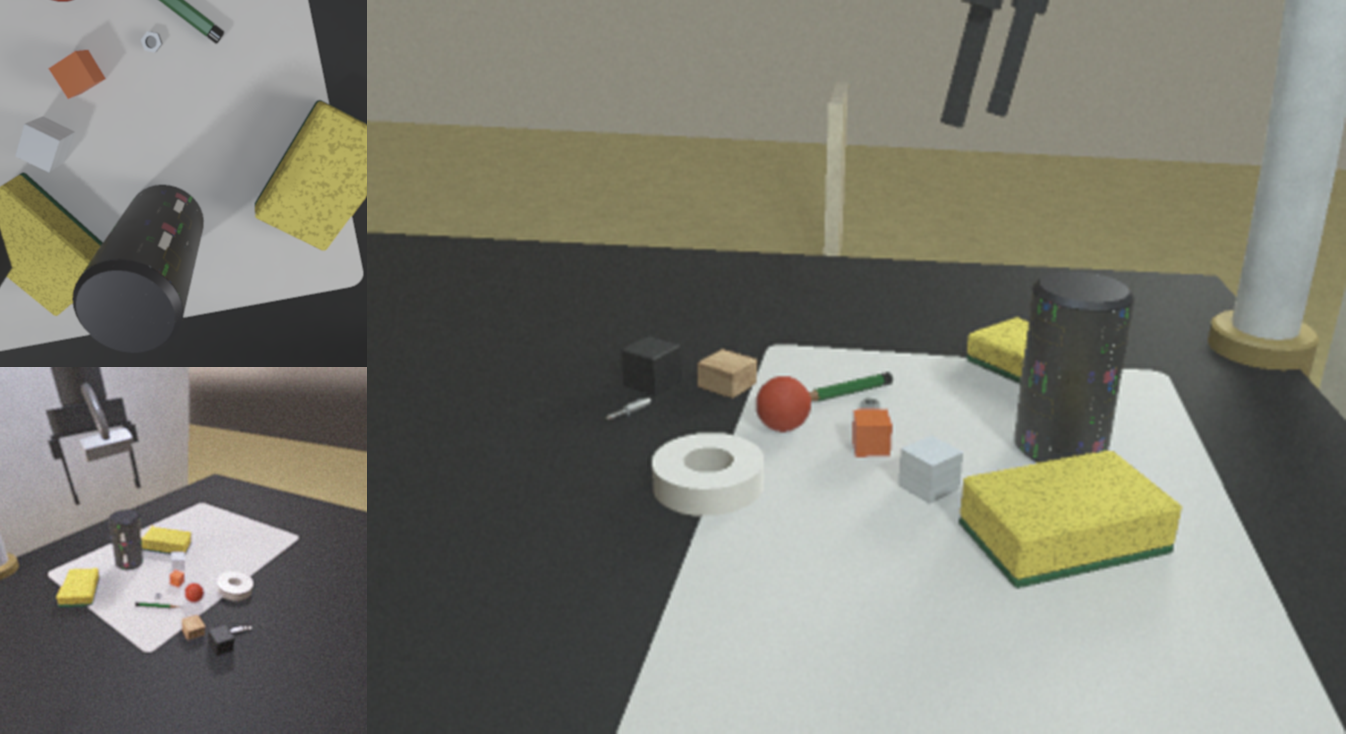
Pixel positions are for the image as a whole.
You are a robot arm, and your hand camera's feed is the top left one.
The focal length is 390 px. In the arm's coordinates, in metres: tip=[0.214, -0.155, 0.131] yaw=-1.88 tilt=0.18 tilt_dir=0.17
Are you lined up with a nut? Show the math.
Nut: at (146, 44)
Spot straight below the gripper: (233, 105)
Error right in the picture: about -0.064 m
Error up in the picture: about 0.040 m
Picture right, in the arm's axes = (cos(yaw), sin(yaw)) = (cos(-1.88), sin(-1.88)) = (-0.304, -0.953)
Picture up, in the arm's axes = (-sin(yaw), cos(yaw)) = (0.953, -0.304)
Move = error right * picture right + error up * picture up = -0.064 * (-0.304, -0.953) + 0.040 * (0.953, -0.304) = (0.058, 0.049) m
New position = tip + move = (0.214, -0.155) + (0.058, 0.049) = (0.272, -0.106) m
Distance to move = sqrt(0.058^2 + 0.049^2) = 0.076 m
Lined up (within 0.02 m)? 0.076 >= 0.02, so no
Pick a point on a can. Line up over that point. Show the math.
Can: at (142, 272)
Spot straight below the gripper: (233, 105)
Error right in the picture: about -0.041 m
Error up in the picture: about -0.071 m
Picture right, in the arm's axes = (cos(yaw), sin(yaw)) = (cos(-1.88), sin(-1.88)) = (-0.304, -0.953)
Picture up, in the arm's axes = (-sin(yaw), cos(yaw)) = (0.953, -0.304)
Move = error right * picture right + error up * picture up = -0.041 * (-0.304, -0.953) + (-0.071) * (0.953, -0.304) = (-0.055, 0.061) m
New position = tip + move = (0.214, -0.155) + (-0.055, 0.061) = (0.159, -0.094) m
Distance to move = sqrt((-0.055)^2 + 0.061^2) = 0.082 m
Lined up already (within 0.02 m)? 0.082 >= 0.02, so no
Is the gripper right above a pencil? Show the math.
Pencil: at (191, 16)
Spot straight below the gripper: (233, 105)
Error right in the picture: about -0.031 m
Error up in the picture: about 0.060 m
Picture right, in the arm's axes = (cos(yaw), sin(yaw)) = (cos(-1.88), sin(-1.88)) = (-0.304, -0.953)
Picture up, in the arm's axes = (-sin(yaw), cos(yaw)) = (0.953, -0.304)
Move = error right * picture right + error up * picture up = -0.031 * (-0.304, -0.953) + 0.060 * (0.953, -0.304) = (0.067, 0.011) m
New position = tip + move = (0.214, -0.155) + (0.067, 0.011) = (0.281, -0.144) m
Distance to move = sqrt(0.067^2 + 0.011^2) = 0.068 m
Lined up (within 0.02 m)? 0.068 >= 0.02, so no
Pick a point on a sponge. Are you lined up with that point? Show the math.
Sponge: at (324, 175)
Spot straight below the gripper: (233, 105)
Error right in the picture: about 0.068 m
Error up in the picture: about -0.043 m
Picture right, in the arm's axes = (cos(yaw), sin(yaw)) = (cos(-1.88), sin(-1.88)) = (-0.304, -0.953)
Picture up, in the arm's axes = (-sin(yaw), cos(yaw)) = (0.953, -0.304)
Move = error right * picture right + error up * picture up = 0.068 * (-0.304, -0.953) + (-0.043) * (0.953, -0.304) = (-0.062, -0.052) m
New position = tip + move = (0.214, -0.155) + (-0.062, -0.052) = (0.152, -0.207) m
Distance to move = sqrt((-0.062)^2 + (-0.052)^2) = 0.081 m
Lined up (within 0.02 m)? 0.081 >= 0.02, so no
